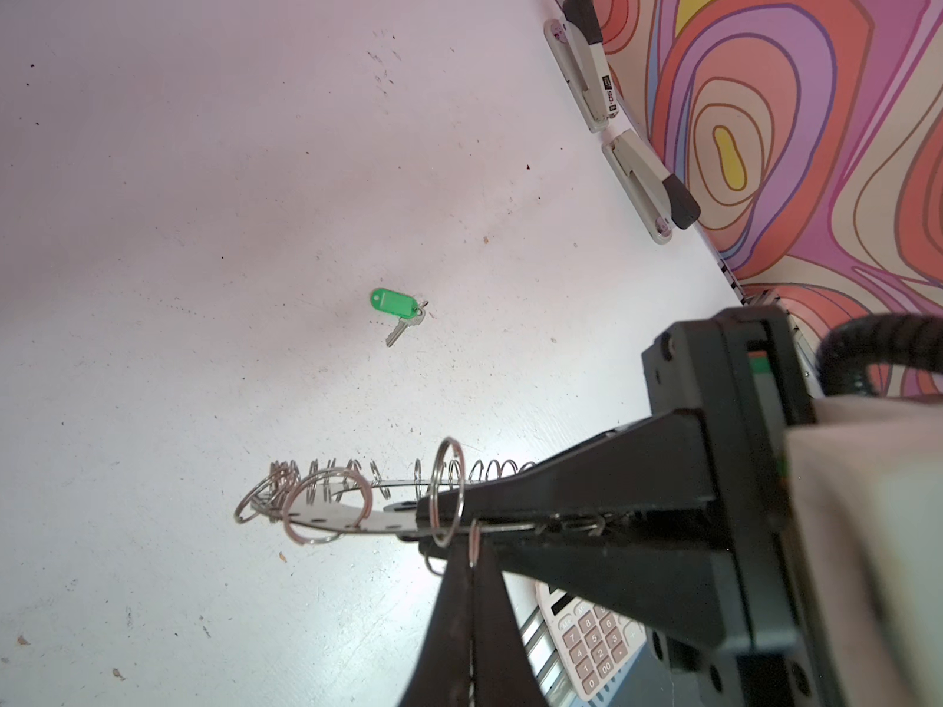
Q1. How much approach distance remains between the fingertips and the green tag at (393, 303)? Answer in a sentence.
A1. Along where the gripper points, the separation between its tips and the green tag at (393, 303) is 32.0 cm.

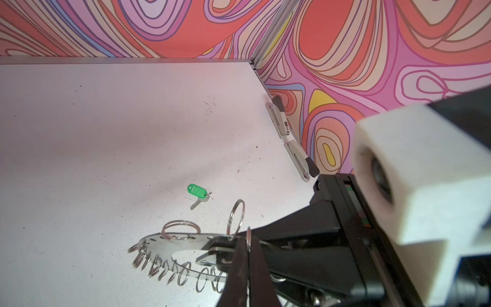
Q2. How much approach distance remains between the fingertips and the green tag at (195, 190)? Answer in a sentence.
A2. Along where the gripper points, the separation between its tips and the green tag at (195, 190) is 27.1 cm.

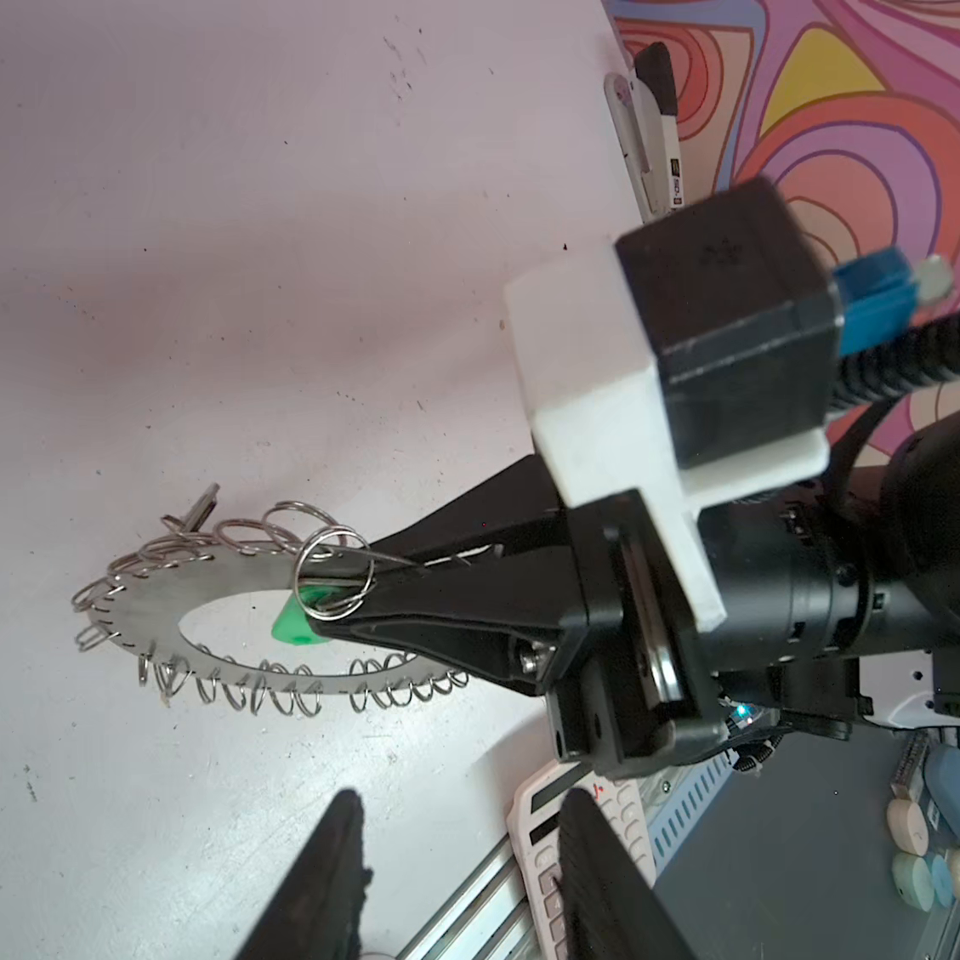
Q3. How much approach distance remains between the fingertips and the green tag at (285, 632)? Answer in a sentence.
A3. Along where the gripper points, the separation between its tips and the green tag at (285, 632) is 9.1 cm.

